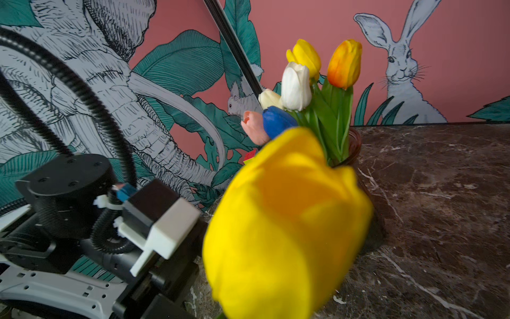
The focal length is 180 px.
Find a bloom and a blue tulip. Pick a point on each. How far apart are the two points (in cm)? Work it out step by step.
Bloom: pixel (344, 69), depth ≈ 19.0 cm
Blue tulip: pixel (279, 121), depth ≈ 19.0 cm
Gap across the image ≈ 8.7 cm
Depth gap = 19.0 - 19.0 = 0.0 cm
Total distance = √(gap across the image² + depth gap²) = √(8.7² + 0.0²) = 8.7 cm
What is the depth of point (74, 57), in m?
0.50
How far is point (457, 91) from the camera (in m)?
0.41
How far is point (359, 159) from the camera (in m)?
0.50
